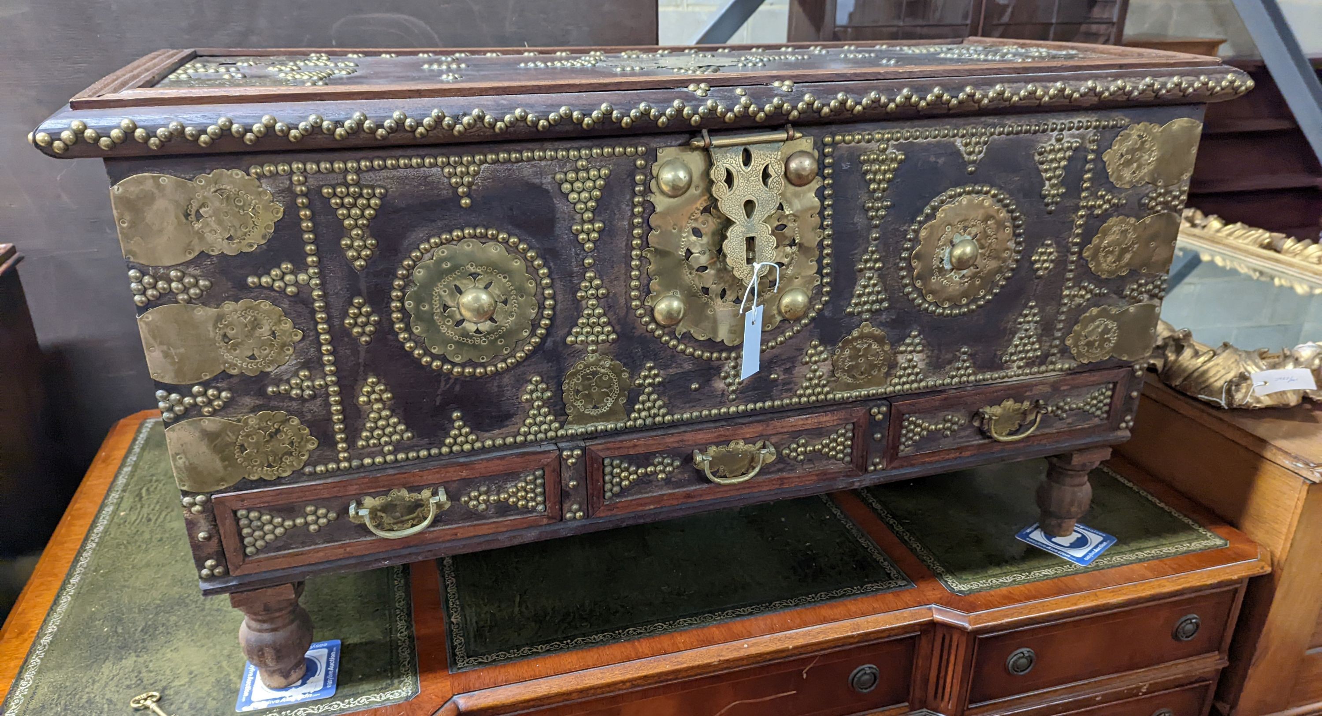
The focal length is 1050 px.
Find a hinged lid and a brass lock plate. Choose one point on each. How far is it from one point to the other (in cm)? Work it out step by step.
Hinged lid: pixel (595, 94), depth ≈ 97.8 cm
Brass lock plate: pixel (734, 234), depth ≈ 104.5 cm
Gap across the image ≈ 18.1 cm
Depth gap = 104.5 − 97.8 = 6.7 cm
Total distance = √(gap across the image² + depth gap²) = √(18.1² + 6.7²) = 19.3 cm
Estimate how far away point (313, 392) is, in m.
0.991
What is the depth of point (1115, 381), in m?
1.280
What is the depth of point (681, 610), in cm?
124.9
